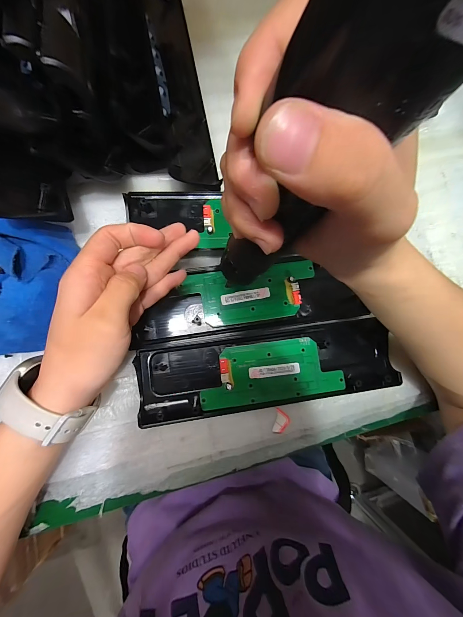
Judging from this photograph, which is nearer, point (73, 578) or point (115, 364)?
point (115, 364)

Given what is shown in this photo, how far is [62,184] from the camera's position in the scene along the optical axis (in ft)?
0.714

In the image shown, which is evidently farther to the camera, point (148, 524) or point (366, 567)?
point (148, 524)

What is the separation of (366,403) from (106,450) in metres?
0.253

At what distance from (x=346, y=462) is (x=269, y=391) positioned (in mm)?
1031

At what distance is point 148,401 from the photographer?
0.767 ft

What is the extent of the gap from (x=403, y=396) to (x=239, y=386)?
0.577ft

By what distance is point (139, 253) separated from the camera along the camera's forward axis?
0.633ft

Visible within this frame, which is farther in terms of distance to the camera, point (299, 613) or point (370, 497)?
point (370, 497)

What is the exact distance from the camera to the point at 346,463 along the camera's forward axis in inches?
40.11

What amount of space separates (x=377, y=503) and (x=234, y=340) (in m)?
1.040

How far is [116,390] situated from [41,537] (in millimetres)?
755

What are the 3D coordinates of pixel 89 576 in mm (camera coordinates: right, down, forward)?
(-475, 898, 862)

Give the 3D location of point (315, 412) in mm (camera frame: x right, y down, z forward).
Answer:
(84, 104, 258)

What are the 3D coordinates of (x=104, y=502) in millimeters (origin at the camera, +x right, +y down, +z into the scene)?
(-113, 174, 229)

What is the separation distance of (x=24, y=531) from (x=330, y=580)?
0.251 metres

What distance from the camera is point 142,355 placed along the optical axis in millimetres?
240

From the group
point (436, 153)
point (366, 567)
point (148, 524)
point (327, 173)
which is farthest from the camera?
point (148, 524)

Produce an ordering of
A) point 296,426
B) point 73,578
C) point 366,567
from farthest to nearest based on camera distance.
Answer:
point 73,578, point 296,426, point 366,567

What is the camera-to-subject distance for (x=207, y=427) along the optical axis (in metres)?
0.244

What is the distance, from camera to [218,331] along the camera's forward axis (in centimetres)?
25.4

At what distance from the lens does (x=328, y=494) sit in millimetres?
354

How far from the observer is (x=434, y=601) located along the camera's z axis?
0.160 metres
